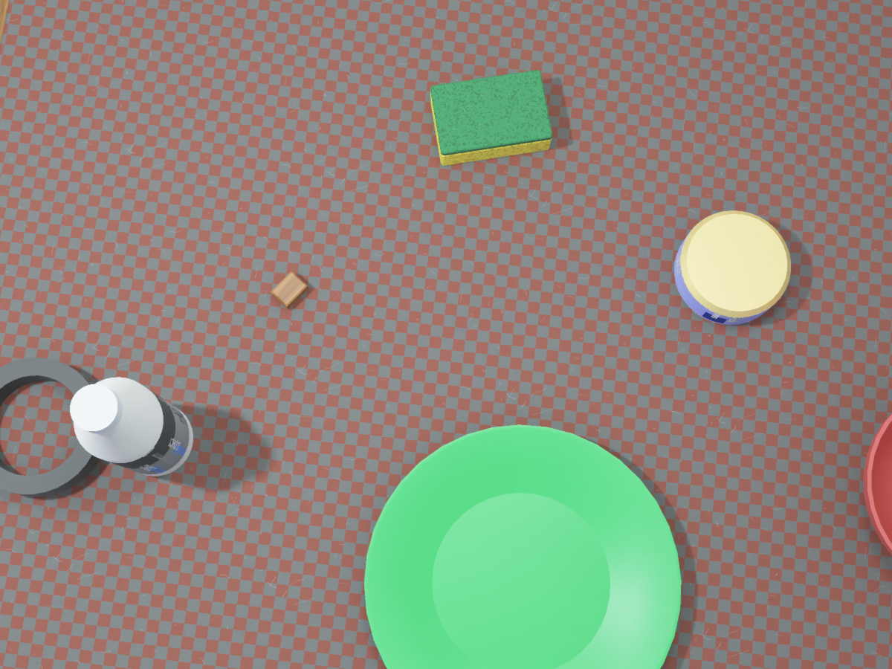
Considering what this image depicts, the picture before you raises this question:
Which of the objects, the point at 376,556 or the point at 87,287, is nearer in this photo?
the point at 376,556

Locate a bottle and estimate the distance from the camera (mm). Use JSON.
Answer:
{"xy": [131, 427], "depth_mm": 796}

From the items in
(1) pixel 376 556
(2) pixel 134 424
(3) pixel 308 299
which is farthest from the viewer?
(3) pixel 308 299

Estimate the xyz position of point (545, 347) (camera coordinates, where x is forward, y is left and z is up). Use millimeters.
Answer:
(952, -78, -10)

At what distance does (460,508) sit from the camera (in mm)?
921

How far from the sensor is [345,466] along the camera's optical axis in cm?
93.3

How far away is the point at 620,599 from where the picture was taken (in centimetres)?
90.7

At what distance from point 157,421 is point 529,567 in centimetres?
29.7

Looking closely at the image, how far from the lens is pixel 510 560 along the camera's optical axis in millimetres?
915

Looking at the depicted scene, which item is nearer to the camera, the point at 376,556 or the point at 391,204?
the point at 376,556

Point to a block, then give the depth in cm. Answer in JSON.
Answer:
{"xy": [290, 290], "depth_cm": 94.9}

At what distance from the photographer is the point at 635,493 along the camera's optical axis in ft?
2.98

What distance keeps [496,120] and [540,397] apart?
220mm

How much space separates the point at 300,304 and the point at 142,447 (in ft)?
0.65

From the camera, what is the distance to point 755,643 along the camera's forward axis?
907mm

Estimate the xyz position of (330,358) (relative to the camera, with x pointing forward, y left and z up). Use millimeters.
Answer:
(950, 90, -19)

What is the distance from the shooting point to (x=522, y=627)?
35.64 inches

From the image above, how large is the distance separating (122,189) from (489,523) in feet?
1.30

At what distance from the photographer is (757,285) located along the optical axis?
0.93m
